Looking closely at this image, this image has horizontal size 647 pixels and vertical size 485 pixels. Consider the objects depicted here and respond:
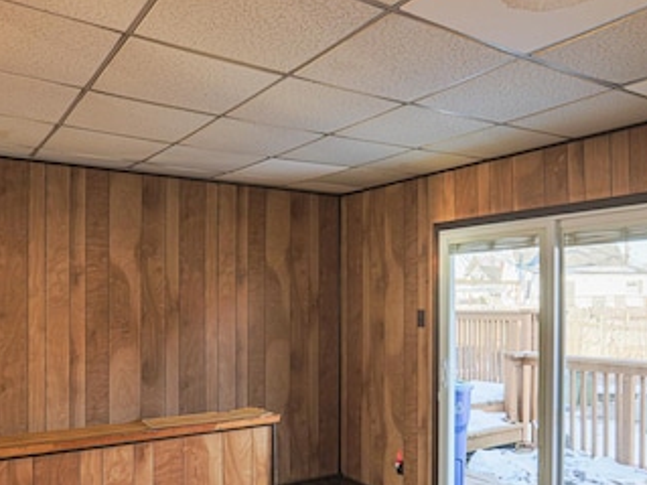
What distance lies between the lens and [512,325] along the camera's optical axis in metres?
4.13

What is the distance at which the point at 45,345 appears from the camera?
418cm

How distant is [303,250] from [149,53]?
316 centimetres

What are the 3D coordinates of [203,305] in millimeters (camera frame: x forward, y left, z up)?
(4891, 1005, -544)

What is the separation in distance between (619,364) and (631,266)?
1.90 feet

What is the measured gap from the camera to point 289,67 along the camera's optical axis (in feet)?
8.52

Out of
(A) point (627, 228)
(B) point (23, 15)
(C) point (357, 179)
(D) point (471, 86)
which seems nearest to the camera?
(B) point (23, 15)

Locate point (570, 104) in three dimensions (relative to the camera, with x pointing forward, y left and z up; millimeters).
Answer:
(3036, -1228, 666)

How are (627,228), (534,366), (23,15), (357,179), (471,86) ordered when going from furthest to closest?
(357,179)
(534,366)
(627,228)
(471,86)
(23,15)

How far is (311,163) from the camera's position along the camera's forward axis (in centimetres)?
438

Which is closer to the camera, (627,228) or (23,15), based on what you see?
(23,15)

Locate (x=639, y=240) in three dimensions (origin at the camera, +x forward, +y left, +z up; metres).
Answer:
(3.41, -1.82, 0.00)

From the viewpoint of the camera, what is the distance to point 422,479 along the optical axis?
452 centimetres

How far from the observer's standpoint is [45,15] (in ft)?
7.03

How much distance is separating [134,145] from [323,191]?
2074 millimetres

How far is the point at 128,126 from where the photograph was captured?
3478mm

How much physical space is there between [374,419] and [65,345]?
263cm

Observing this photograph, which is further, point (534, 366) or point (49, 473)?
point (534, 366)

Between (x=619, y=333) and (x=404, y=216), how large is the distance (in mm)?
2008

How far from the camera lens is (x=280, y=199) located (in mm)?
5412

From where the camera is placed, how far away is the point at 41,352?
164 inches

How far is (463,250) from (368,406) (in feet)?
5.61

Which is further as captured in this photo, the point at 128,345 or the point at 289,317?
the point at 289,317
